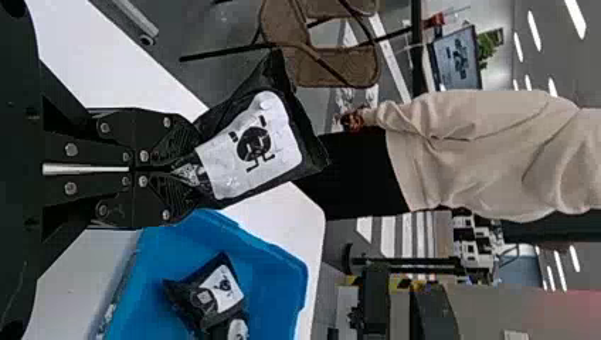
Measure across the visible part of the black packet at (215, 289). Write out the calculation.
Physical size ≈ 9.1 cm
Edges: (177, 309), (237, 279)
Size in pixels = √((237 - 177)² + (309 - 279)²) = 67 px
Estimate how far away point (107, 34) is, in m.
0.38
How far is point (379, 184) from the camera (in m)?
1.11
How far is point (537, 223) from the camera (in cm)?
150.9
